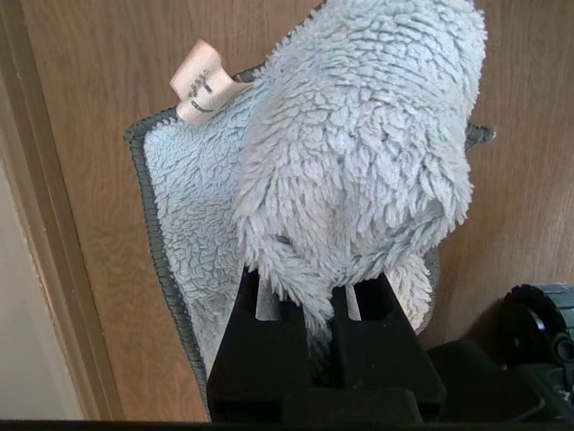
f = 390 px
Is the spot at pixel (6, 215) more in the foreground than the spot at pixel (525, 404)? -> No.
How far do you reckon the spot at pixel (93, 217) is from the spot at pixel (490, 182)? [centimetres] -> 50.4
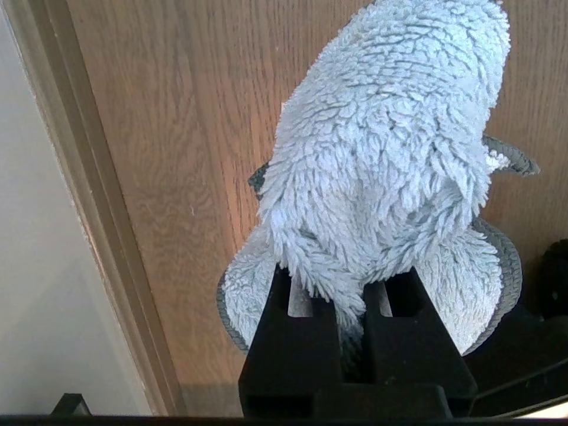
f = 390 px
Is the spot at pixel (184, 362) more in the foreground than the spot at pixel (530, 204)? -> No.
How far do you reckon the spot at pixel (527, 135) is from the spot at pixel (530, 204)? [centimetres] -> 9.3
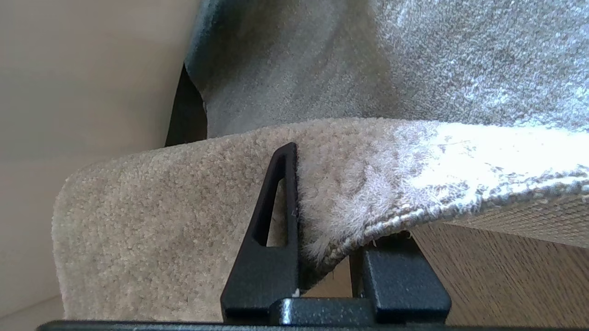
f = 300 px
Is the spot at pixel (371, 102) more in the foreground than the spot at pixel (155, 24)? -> No.
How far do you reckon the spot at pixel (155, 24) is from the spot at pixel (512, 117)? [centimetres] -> 32.4
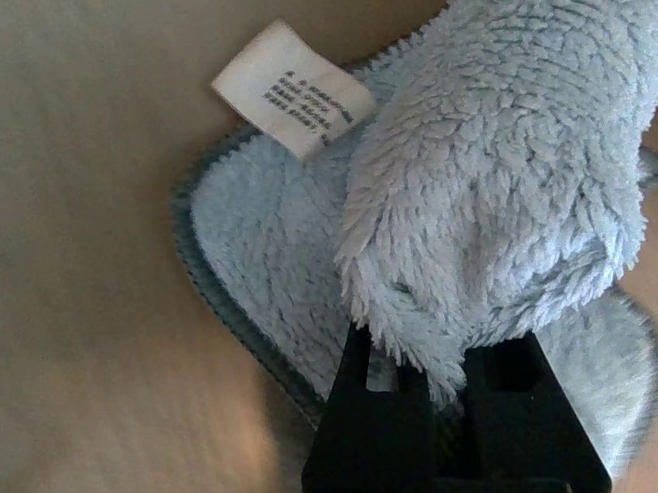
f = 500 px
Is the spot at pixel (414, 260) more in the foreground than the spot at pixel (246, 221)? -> Yes.
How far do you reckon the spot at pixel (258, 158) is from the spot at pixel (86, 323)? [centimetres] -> 7.0
